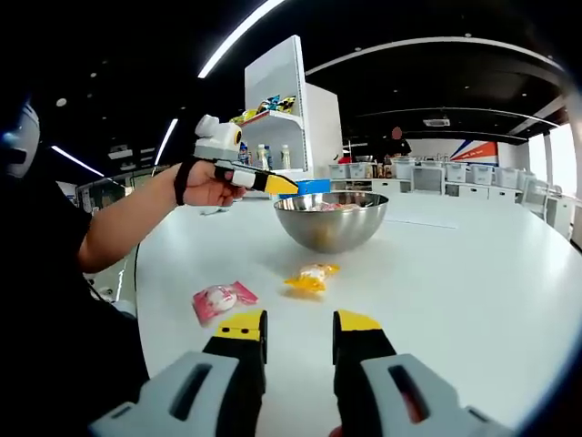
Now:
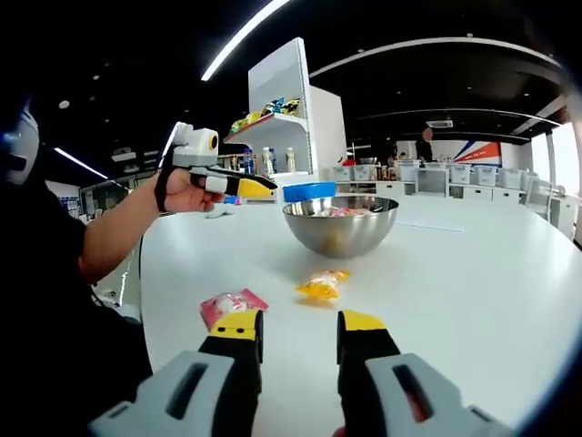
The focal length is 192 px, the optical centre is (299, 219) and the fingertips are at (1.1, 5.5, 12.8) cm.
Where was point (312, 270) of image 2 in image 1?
[302, 264]
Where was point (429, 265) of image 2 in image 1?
[420, 260]
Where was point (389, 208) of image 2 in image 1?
[379, 203]
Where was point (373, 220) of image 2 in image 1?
[362, 215]
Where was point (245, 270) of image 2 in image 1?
[236, 264]
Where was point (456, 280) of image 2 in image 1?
[446, 276]
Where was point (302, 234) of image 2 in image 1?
[292, 228]
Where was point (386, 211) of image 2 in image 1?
[376, 206]
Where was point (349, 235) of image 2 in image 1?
[338, 229]
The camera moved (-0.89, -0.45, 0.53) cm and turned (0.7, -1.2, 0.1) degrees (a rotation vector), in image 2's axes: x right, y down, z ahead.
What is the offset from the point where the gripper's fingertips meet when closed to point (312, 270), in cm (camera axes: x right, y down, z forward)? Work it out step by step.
Same point in image 1: (302, 264)
Lens distortion: small
Corrected for the turn = (302, 264) rotated by (-0.7, 1.2, -0.1) degrees = (306, 266)
Disparity in x = 306 - 312 = -6 px, too small to triangulate
Depth ≈ 29.2 cm
Right of the camera ≈ 2.1 cm
Down from the camera ≈ 8.0 cm
From the fingertips = (right, down, depth) - fingertips = (2.1, 8.0, 29.2) - (1.1, 5.5, 12.8) = (1.0, 2.5, 16.4) cm
Would the fingertips close on that exact spot? no
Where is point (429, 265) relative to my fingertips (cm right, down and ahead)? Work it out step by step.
Same point in image 1: (420, 260)
Lens distortion: too large to triangulate
Depth ≈ 24.6 cm
Right of the camera ≈ 20.5 cm
Down from the camera ≈ 7.3 cm
From the fingertips = (right, down, depth) - fingertips = (20.5, 7.3, 24.6) - (1.1, 5.5, 12.8) = (19.4, 1.8, 11.8) cm
Would the fingertips close on that exact spot? no
